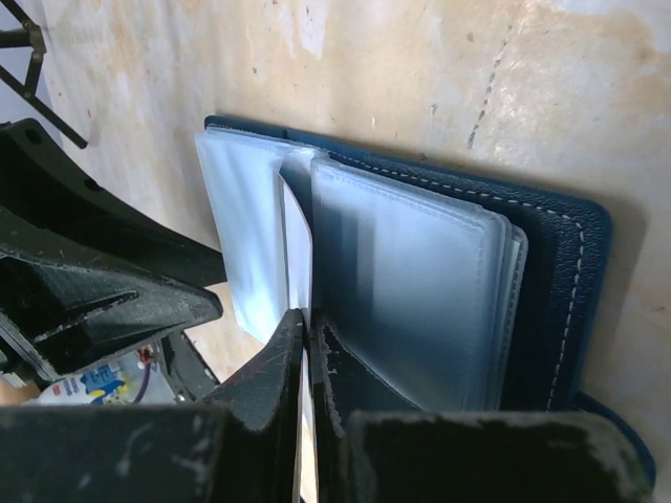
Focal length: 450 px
If you stretched a string from the spot at (535, 87) straight to the spot at (415, 182), how long would it be, in centimeters? Roughly is fine. Tell me briefly.
My estimate is 3 centimetres.
If I'm looking through this camera, how far away is the spot at (441, 380), in centimeters? Roughly is fine. Tell me briefly.
Somewhere near 11 centimetres.
The spot at (441, 380) from the spot at (514, 29), distance, in centimeters? Roughly is fine. Tell me briefly.
It comes to 8 centimetres.
Please tell me the depth of the spot at (574, 379) as seen from the camera. (in centimeters) Roughly is fine. Tell me briefly.
Around 9 centimetres.
please estimate depth for the spot at (514, 29)
(in centimeters) Roughly is fine. Tell me briefly.
Roughly 8 centimetres.
